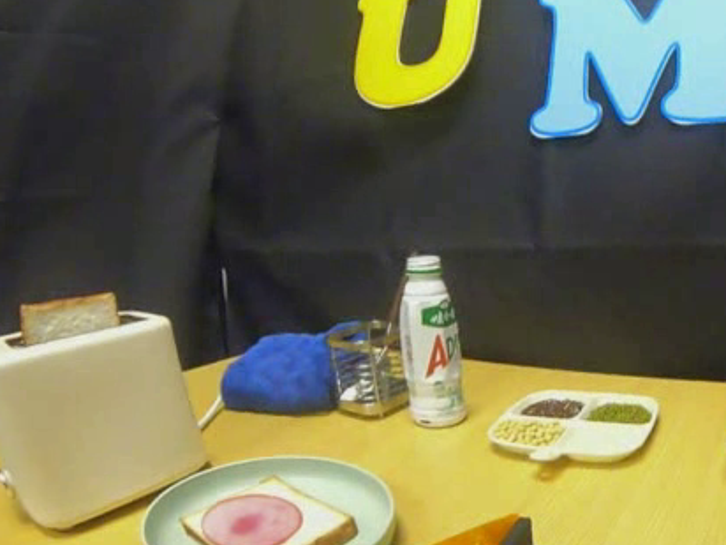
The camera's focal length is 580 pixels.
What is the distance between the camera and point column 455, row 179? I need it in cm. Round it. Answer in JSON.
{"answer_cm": 84}

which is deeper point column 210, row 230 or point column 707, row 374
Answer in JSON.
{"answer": "point column 210, row 230"}

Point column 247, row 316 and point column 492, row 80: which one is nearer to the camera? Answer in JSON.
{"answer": "point column 492, row 80"}

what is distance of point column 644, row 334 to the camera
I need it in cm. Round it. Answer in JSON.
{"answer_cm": 64}

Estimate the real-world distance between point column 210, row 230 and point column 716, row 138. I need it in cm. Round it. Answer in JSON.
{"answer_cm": 101}

